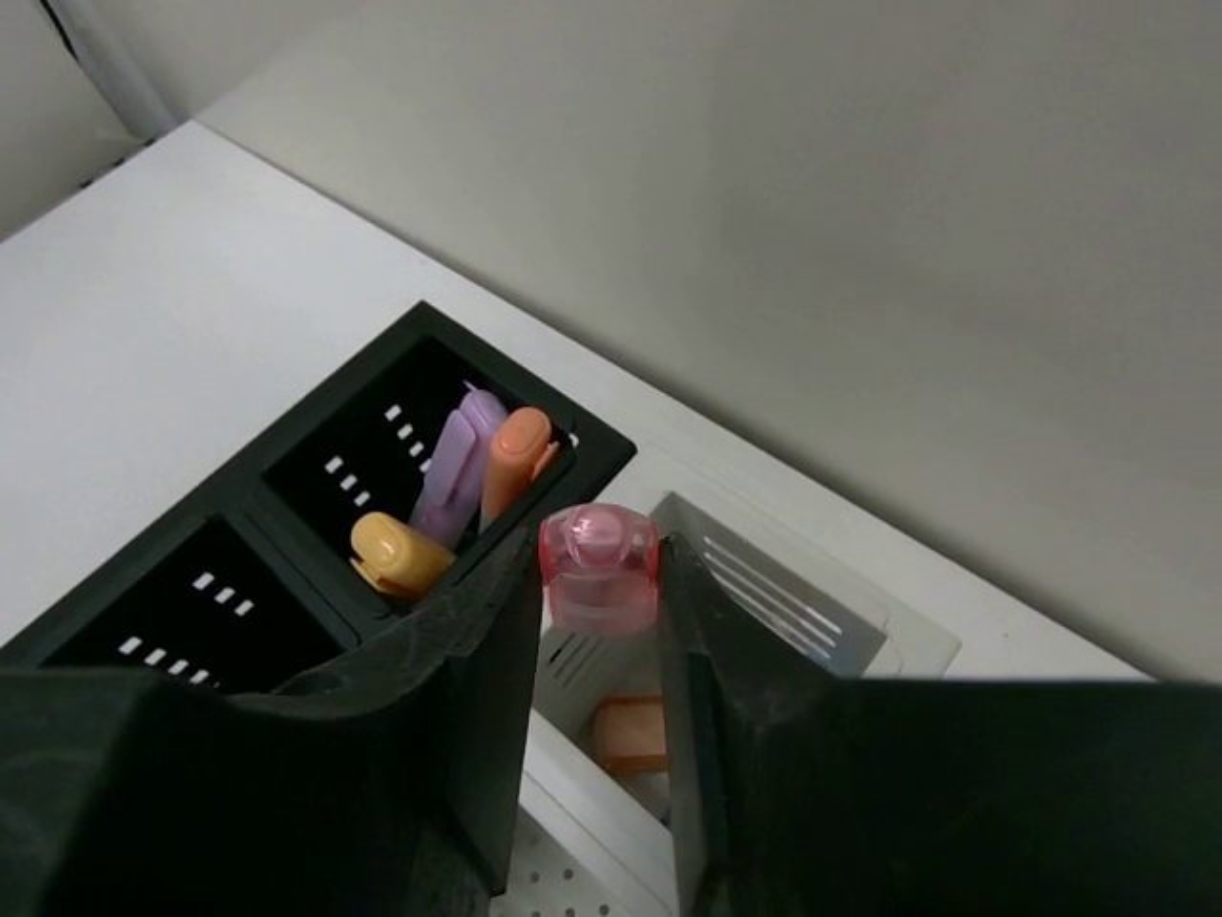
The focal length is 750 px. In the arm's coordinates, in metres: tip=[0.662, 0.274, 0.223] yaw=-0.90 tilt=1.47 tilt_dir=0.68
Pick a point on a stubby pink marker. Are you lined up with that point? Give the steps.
Stubby pink marker: pixel (596, 545)
Going straight down, the gripper lands at: (598, 549)
Gap right in the picture ≈ 0.000 m
Gap up in the picture ≈ -0.004 m
Picture right, in the arm's axes = (cos(yaw), sin(yaw)) = (cos(-0.90), sin(-0.90)) = (0.622, -0.783)
Picture up, in the arm's axes = (-sin(yaw), cos(yaw)) = (0.783, 0.622)
Move = gap right × picture right + gap up × picture up = 0.000 × (0.622, -0.783) + (-0.004) × (0.783, 0.622) = (-0.003, -0.002) m
Target = tip + move = (0.662, 0.274) + (-0.003, -0.002) = (0.659, 0.272) m
Distance to move = √((-0.003)² + (-0.002)²) = 0.004 m
Lined up (within 0.02 m)? 0.004 < 0.02, so yes
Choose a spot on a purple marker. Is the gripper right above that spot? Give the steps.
Purple marker: pixel (447, 505)
Going straight down, the gripper lands at: (598, 549)
Gap right in the picture ≈ -0.068 m
Gap up in the picture ≈ 0.068 m
Picture right, in the arm's axes = (cos(yaw), sin(yaw)) = (cos(-0.90), sin(-0.90)) = (0.622, -0.783)
Picture up, in the arm's axes = (-sin(yaw), cos(yaw)) = (0.783, 0.622)
Move = gap right × picture right + gap up × picture up = -0.068 × (0.622, -0.783) + 0.068 × (0.783, 0.622) = (0.011, 0.096) m
Target = tip + move = (0.662, 0.274) + (0.011, 0.096) = (0.673, 0.370) m
Distance to move = √(0.011² + 0.096²) = 0.097 m
Lined up (within 0.02 m)? 0.097 ≥ 0.02, so no
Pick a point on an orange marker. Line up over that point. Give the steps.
Orange marker: pixel (520, 449)
Going straight down, the gripper lands at: (598, 549)
Gap right in the picture ≈ -0.033 m
Gap up in the picture ≈ 0.062 m
Picture right, in the arm's axes = (cos(yaw), sin(yaw)) = (cos(-0.90), sin(-0.90)) = (0.622, -0.783)
Picture up, in the arm's axes = (-sin(yaw), cos(yaw)) = (0.783, 0.622)
Move = gap right × picture right + gap up × picture up = -0.033 × (0.622, -0.783) + 0.062 × (0.783, 0.622) = (0.028, 0.064) m
Target = tip + move = (0.662, 0.274) + (0.028, 0.064) = (0.690, 0.338) m
Distance to move = √(0.028² + 0.064²) = 0.070 m
Lined up before the move (within 0.02 m)? 0.070 ≥ 0.02, so no
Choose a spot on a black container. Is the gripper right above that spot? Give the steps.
Black container: pixel (235, 593)
Going straight down, the gripper lands at: (598, 549)
Gap right in the picture ≈ -0.143 m
Gap up in the picture ≈ 0.038 m, ignoring height (the point only appears below the landing spot because of the viewpoint)
Picture right, in the arm's axes = (cos(yaw), sin(yaw)) = (cos(-0.90), sin(-0.90)) = (0.622, -0.783)
Picture up, in the arm's axes = (-sin(yaw), cos(yaw)) = (0.783, 0.622)
Move = gap right × picture right + gap up × picture up = -0.143 × (0.622, -0.783) + 0.038 × (0.783, 0.622) = (-0.059, 0.136) m
Target = tip + move = (0.662, 0.274) + (-0.059, 0.136) = (0.603, 0.410) m
Distance to move = √((-0.059)² + 0.136²) = 0.148 m
Lined up (within 0.02 m)? 0.148 ≥ 0.02, so no
